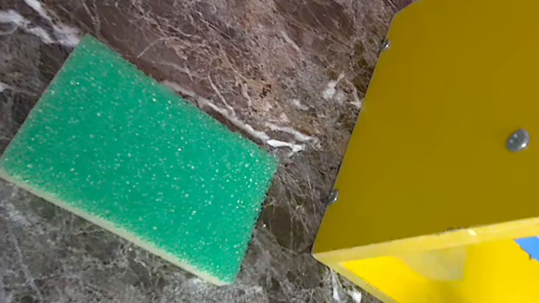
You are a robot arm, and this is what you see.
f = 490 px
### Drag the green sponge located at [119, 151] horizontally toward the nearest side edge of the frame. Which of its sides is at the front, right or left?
left

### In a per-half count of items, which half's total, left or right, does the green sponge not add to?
right

